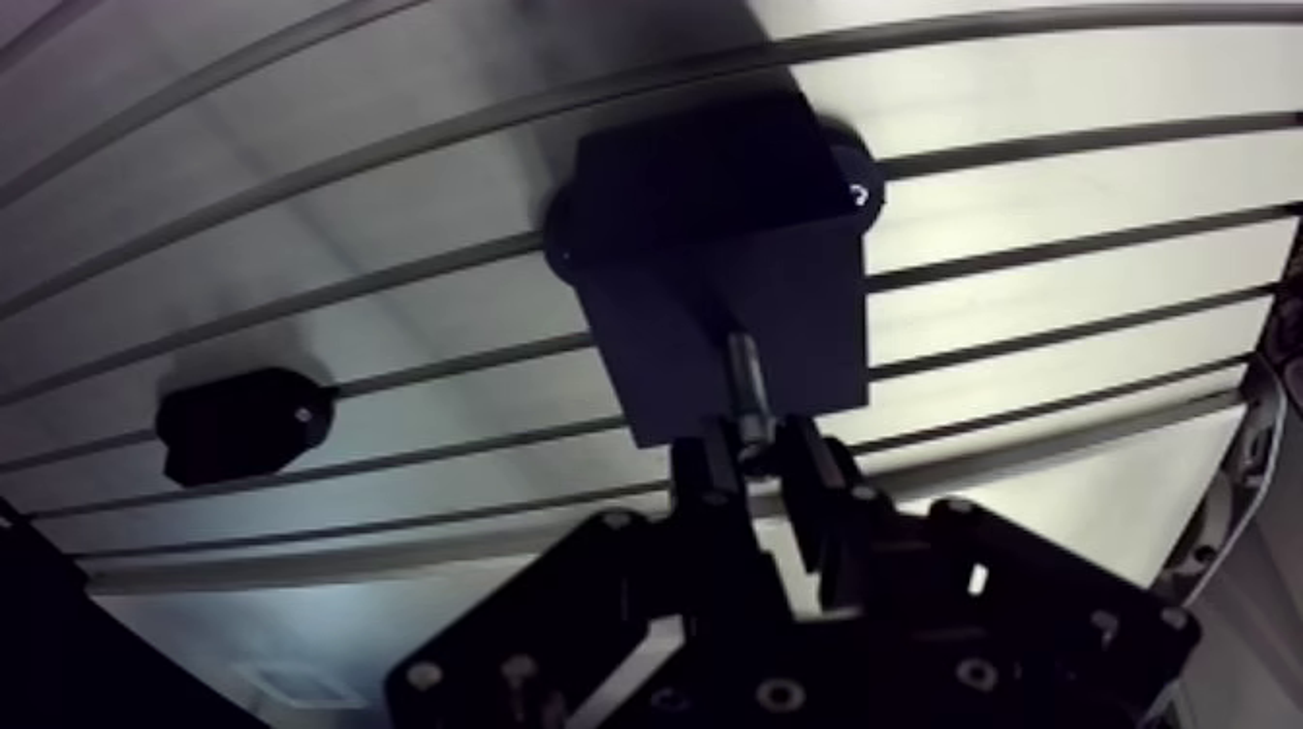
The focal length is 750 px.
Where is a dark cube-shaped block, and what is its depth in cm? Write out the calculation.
Position in the image: (718, 253)
Endpoints: (576, 294), (863, 240)
Apparent size = sqrt((863 - 576)^2 + (294 - 240)^2) = 292 px
Real size ≈ 7.5 cm
Distance from the camera = focal length * real size / apparent size = 750 * 7.5 / 292 = 19.3 cm
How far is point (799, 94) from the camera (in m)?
0.219
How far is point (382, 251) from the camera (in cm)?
26.4
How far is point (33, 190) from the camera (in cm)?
23.2
